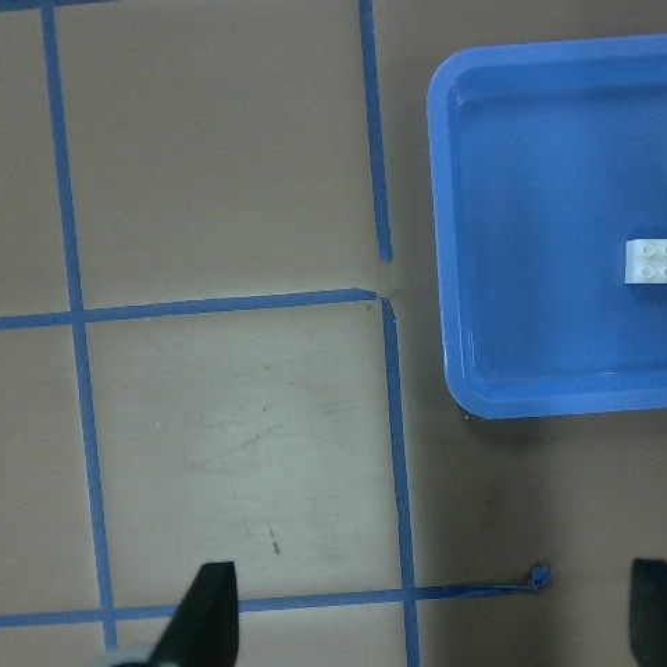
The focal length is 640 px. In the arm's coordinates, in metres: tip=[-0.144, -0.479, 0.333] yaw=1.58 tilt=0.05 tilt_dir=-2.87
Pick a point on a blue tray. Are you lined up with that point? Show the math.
Blue tray: at (573, 149)
Going straight down, the gripper lands at: (409, 384)
Error right in the picture ≈ 0.126 m
Error up in the picture ≈ 0.179 m
Picture right, in the arm's axes = (cos(yaw), sin(yaw)) = (cos(1.58), sin(1.58)) = (-0.009, 1.000)
Picture up, in the arm's axes = (-sin(yaw), cos(yaw)) = (-1.000, -0.009)
Move = error right × picture right + error up × picture up = 0.126 × (-0.009, 1.000) + 0.179 × (-1.000, -0.009) = (-0.180, 0.124) m
Target = tip + move = (-0.144, -0.479) + (-0.180, 0.124) = (-0.324, -0.355) m
Distance to move = √((-0.180)² + 0.124²) = 0.219 m
Lined up (within 0.02 m)? 0.219 ≥ 0.02, so no
